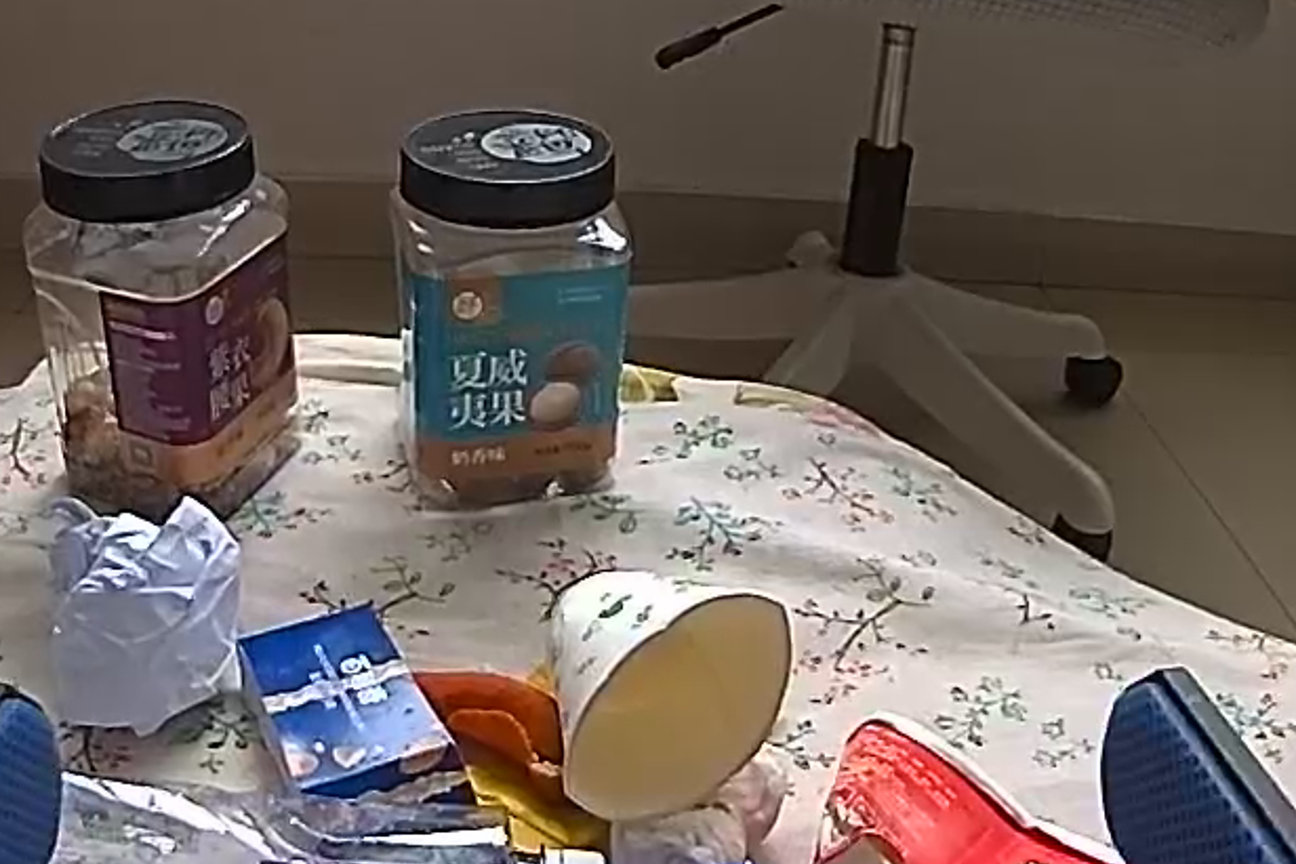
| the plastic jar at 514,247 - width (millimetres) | 94 |
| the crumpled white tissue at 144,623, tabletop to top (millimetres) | 66 |
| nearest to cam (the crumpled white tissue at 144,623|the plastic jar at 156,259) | crumpled white tissue |
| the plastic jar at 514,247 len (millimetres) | 174 |
